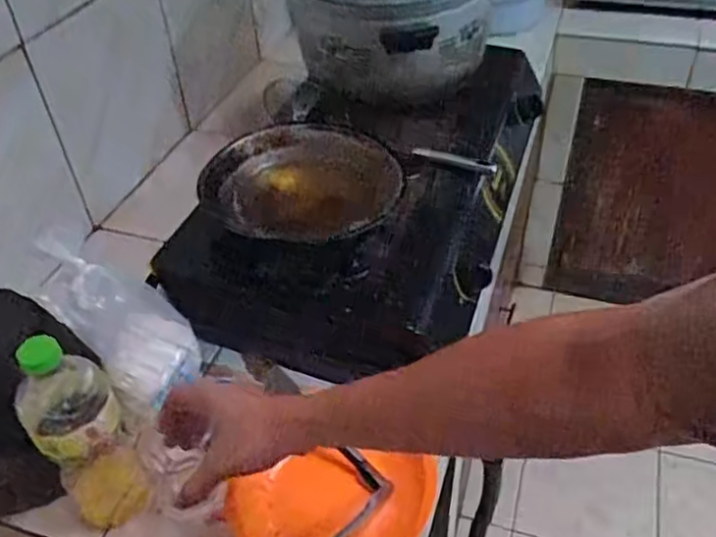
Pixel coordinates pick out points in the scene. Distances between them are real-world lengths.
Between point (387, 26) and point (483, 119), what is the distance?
0.29 meters

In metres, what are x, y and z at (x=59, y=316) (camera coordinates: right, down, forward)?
(-0.284, 0.046, 0.638)

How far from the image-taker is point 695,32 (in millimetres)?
1399

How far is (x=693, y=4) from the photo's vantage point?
1.39 m

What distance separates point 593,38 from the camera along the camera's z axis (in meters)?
1.43

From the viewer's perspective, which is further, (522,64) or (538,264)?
(538,264)

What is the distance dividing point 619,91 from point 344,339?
1.02 metres

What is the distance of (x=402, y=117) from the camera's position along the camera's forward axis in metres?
1.02

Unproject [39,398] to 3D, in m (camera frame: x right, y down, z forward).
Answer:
(-0.260, 0.106, 0.548)

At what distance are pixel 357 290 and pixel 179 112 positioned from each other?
1.905 feet

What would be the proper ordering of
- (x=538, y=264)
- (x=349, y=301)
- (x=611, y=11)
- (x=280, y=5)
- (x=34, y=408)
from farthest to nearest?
(x=538, y=264) → (x=611, y=11) → (x=280, y=5) → (x=349, y=301) → (x=34, y=408)

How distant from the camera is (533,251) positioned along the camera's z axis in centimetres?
179.7

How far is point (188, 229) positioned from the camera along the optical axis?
0.75m

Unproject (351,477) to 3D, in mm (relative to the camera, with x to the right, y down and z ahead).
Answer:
(-7, 213, 680)

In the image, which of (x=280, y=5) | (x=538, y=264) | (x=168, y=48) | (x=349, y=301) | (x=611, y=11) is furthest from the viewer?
(x=538, y=264)

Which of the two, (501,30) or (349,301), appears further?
(501,30)

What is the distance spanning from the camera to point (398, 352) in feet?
2.40

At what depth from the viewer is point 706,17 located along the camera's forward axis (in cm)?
138.9

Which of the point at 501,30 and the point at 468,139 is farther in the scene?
the point at 501,30

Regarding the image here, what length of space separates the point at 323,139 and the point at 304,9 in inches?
8.50

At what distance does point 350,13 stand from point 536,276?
1.19 m

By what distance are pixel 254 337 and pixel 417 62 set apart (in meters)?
0.44

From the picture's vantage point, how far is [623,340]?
38.5cm
